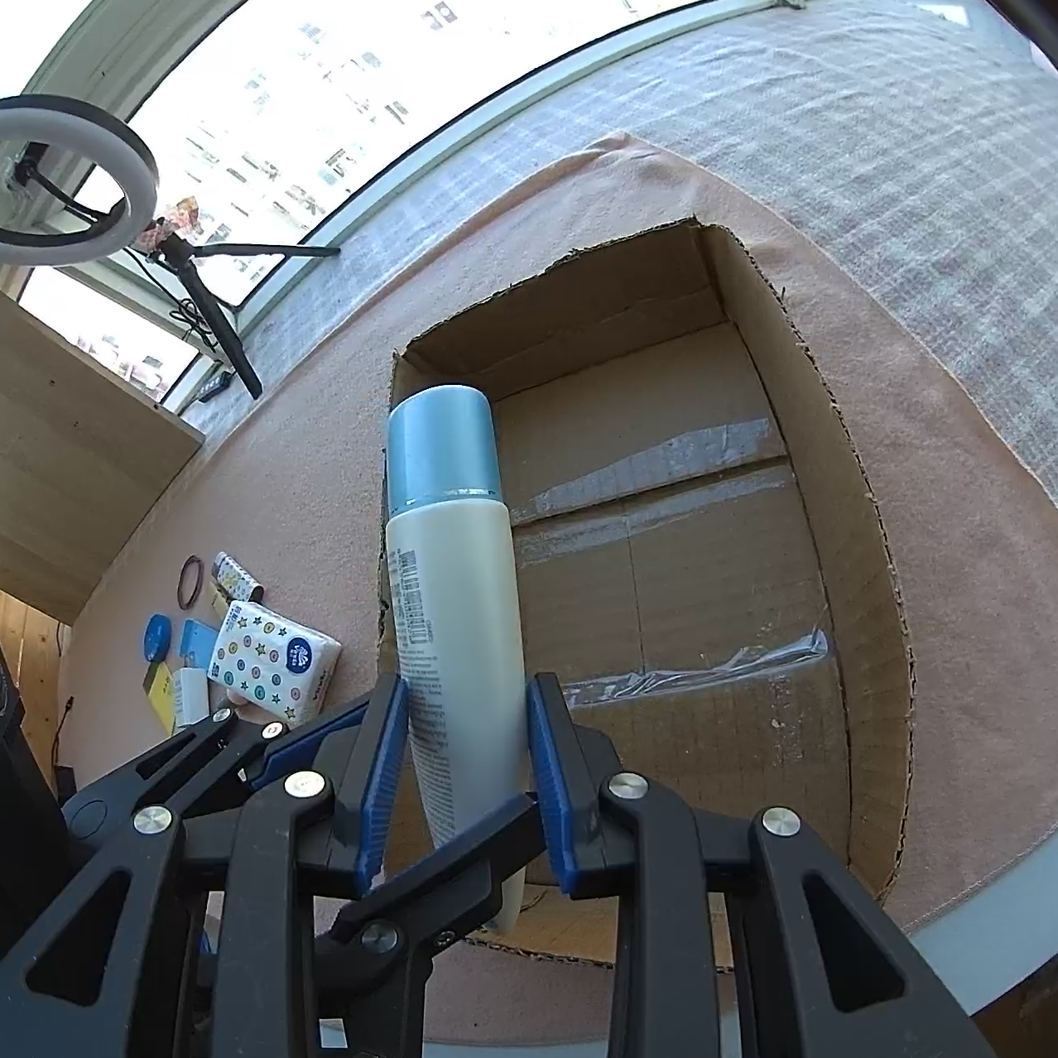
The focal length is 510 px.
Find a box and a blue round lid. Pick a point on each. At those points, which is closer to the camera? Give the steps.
Box: pixel (708, 593), depth ≈ 18.4 cm
Blue round lid: pixel (441, 431), depth ≈ 11.8 cm
Compare the depths: 11.8 < 18.4
Closer: blue round lid
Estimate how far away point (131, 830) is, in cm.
6.1
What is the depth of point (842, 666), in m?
0.142
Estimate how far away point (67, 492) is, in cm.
53.4
